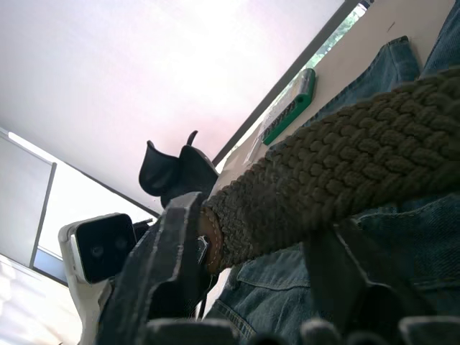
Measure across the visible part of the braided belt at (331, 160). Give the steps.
Actual span ≈ 2.9 cm
Endpoints: (317, 121), (351, 215)
Span in pixels = sqrt((351 - 317)^2 + (215 - 121)^2) = 100 px
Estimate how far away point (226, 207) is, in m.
0.104
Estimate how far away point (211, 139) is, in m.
1.145
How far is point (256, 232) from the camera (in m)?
0.092
